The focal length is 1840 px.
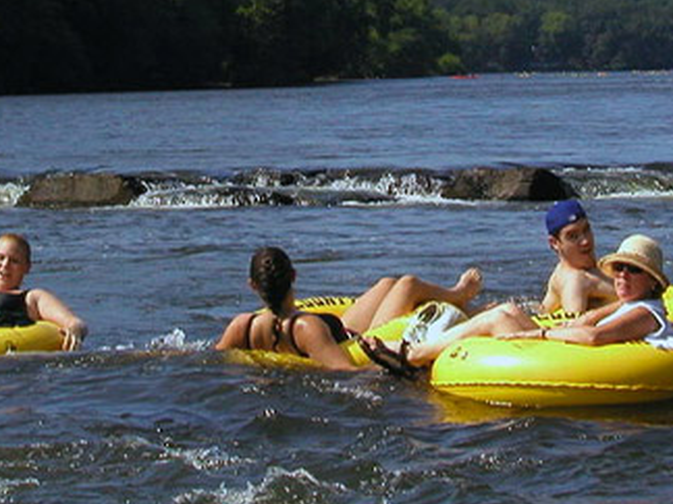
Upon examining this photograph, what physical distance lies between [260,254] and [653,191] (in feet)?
47.6

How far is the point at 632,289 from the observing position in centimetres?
950

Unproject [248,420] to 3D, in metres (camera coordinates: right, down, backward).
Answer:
(-0.44, 0.83, -9.20)

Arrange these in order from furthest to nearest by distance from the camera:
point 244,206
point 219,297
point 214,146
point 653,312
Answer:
point 214,146 → point 244,206 → point 219,297 → point 653,312

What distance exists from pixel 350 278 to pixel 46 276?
265cm

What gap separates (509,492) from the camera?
7680mm

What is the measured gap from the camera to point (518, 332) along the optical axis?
9.65 m

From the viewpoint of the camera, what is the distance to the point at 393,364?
32.5 feet

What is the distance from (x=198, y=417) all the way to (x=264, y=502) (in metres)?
1.84

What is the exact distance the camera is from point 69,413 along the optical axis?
9376 millimetres

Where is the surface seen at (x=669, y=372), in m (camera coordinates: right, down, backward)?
(1.65, 0.59, -9.21)

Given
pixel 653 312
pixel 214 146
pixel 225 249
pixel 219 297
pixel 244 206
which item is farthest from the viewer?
pixel 214 146

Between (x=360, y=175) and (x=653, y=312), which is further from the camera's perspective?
(x=360, y=175)

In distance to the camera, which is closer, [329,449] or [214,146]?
[329,449]

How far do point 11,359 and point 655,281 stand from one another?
375cm

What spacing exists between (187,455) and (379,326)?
2251mm

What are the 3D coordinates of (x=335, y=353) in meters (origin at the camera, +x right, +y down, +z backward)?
(-0.01, 0.56, -10.28)

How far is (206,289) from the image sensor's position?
14.8 m

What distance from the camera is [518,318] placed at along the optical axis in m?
9.77

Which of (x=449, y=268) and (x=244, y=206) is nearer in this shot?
(x=449, y=268)

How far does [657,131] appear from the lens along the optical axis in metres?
38.3

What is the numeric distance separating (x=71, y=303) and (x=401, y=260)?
3.73 m

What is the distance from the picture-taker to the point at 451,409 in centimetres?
936
